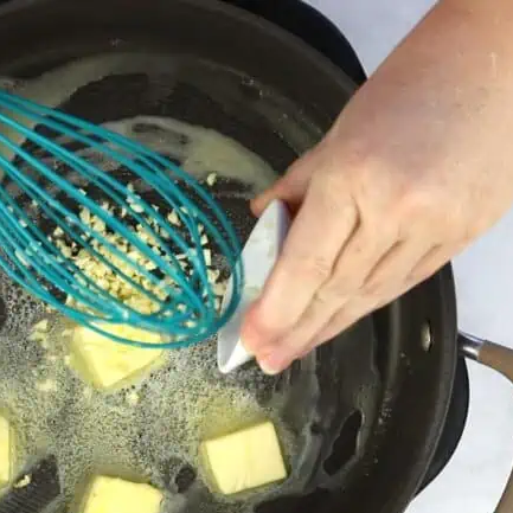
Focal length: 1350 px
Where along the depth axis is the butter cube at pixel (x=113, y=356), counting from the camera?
approx. 58.3 cm
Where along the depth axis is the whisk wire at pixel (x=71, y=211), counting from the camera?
approx. 60.6 cm
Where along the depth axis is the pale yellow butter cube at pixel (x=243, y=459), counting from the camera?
approx. 58.0 cm
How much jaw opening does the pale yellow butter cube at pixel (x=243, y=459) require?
approx. 3.4 cm
